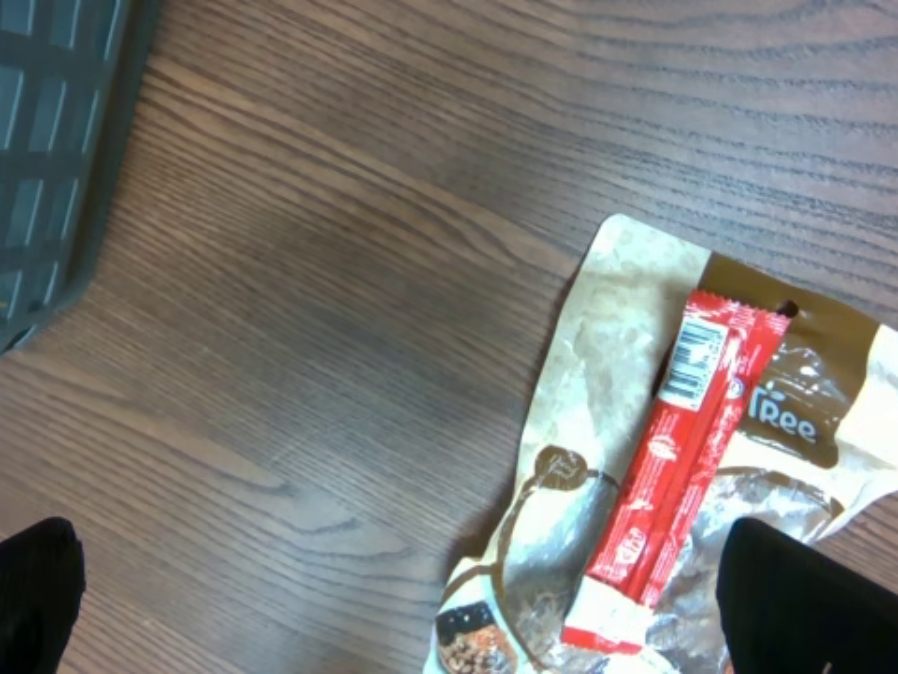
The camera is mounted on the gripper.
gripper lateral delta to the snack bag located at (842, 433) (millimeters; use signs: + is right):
173
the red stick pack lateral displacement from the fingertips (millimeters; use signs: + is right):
122
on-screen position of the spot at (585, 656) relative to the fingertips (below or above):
below
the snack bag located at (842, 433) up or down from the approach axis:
down
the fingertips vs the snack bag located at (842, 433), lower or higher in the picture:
lower
